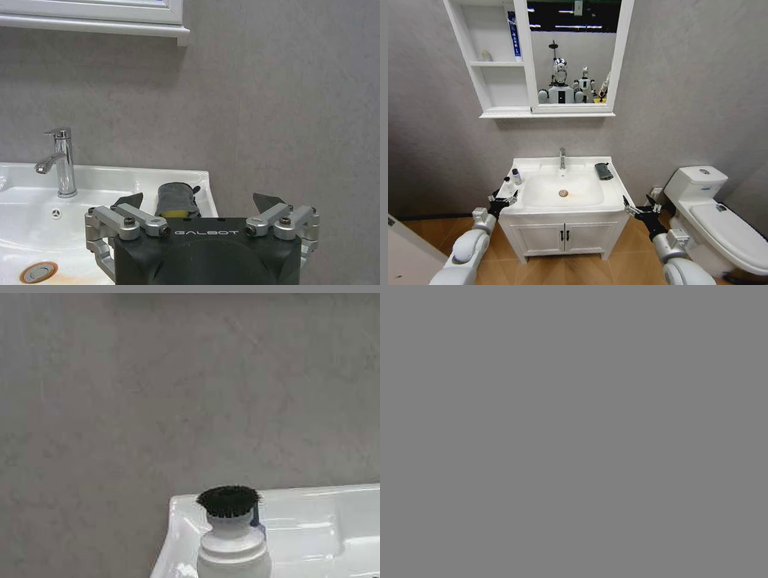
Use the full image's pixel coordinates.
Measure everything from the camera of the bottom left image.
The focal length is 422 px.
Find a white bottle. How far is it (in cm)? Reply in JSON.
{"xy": [234, 566], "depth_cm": 23.3}
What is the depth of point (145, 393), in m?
0.530
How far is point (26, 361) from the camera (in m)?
0.512
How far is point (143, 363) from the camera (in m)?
0.522
